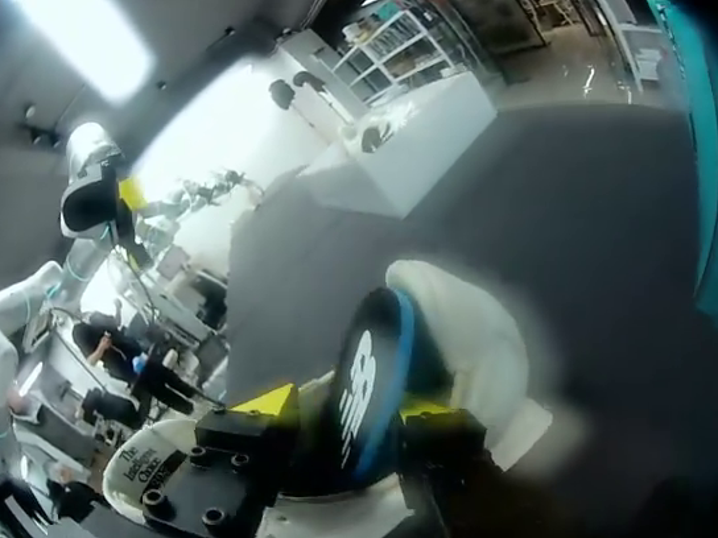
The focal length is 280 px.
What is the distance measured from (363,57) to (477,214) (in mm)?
4749

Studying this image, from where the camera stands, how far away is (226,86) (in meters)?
3.480

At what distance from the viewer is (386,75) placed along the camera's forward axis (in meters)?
3.758

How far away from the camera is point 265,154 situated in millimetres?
4075

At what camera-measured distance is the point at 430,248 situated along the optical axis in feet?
0.975

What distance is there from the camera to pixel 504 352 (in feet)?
0.325

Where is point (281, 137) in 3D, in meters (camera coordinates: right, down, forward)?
(-1.236, -2.174, 4.101)

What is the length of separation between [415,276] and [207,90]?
5.033 meters

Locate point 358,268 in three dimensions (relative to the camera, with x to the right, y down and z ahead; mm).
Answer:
(-1, -1, 372)

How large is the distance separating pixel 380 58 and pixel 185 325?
403.5cm

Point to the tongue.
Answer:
(367, 376)

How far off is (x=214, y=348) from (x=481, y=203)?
1898mm

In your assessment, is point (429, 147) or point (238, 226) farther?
point (238, 226)

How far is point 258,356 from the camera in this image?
397mm

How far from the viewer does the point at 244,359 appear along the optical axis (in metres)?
0.424

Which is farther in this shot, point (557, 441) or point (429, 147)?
point (429, 147)

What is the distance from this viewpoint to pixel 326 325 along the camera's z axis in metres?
0.331
